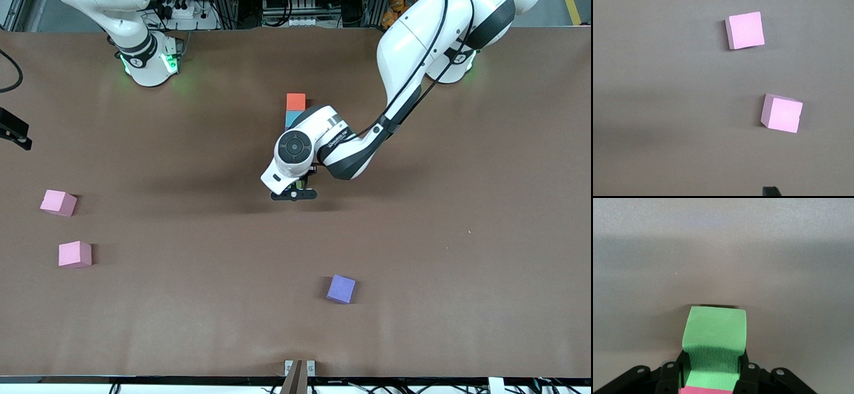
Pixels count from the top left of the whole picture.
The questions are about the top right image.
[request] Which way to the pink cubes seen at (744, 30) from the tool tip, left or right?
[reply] Right.
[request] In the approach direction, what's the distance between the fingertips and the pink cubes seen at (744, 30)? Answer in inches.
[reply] Roughly 15.9 in.
